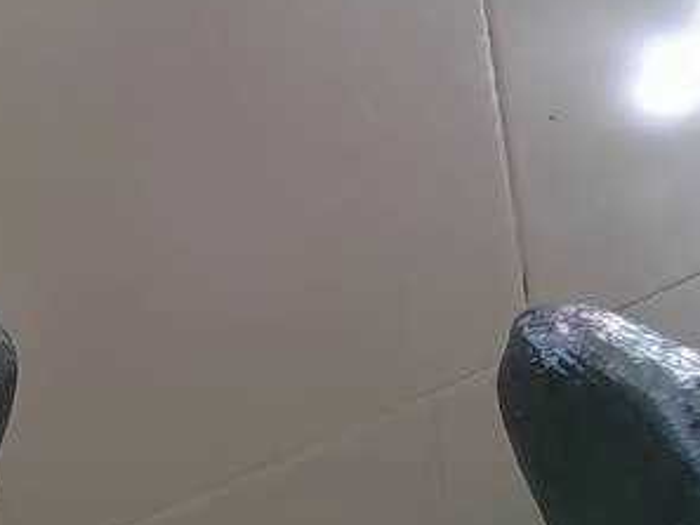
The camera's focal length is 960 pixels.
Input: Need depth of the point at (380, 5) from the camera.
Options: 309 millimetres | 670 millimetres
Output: 309 millimetres
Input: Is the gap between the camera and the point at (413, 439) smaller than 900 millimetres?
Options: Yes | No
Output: Yes
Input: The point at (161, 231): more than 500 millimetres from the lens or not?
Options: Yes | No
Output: No
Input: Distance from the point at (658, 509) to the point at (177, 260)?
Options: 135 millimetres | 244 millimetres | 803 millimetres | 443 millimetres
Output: 244 millimetres
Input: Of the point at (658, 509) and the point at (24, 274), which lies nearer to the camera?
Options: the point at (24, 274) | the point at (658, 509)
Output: the point at (658, 509)
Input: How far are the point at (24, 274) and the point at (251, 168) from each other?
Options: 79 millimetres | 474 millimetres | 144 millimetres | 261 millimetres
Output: 79 millimetres
